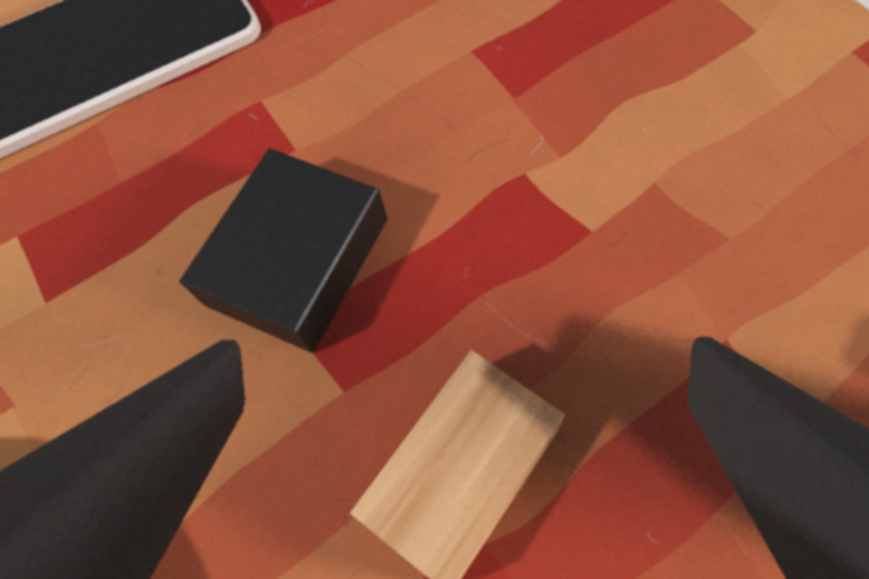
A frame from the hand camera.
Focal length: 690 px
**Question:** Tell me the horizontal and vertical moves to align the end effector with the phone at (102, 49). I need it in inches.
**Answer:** The sideways and vertical offset from the gripper's axis to the phone at (102, 49) is 6.4 in to the left and 2.9 in up.

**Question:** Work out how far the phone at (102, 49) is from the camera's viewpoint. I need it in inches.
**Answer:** The phone at (102, 49) lies at roughly 12.1 in from the camera.

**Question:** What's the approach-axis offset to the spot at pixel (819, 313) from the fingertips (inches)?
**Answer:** Projected onto the approach axis, the distance from the fingertips to the spot at pixel (819, 313) comes to 3.7 in.

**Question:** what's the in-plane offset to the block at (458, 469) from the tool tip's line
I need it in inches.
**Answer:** In the plane normal to the approach direction, the tool must move to align with the block at (458, 469) by 0.1 in to the left and 2.0 in down.

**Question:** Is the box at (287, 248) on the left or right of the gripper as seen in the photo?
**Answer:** To line up with the box at (287, 248), the gripper must shift left.

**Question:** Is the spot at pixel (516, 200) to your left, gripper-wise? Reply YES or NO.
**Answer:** NO

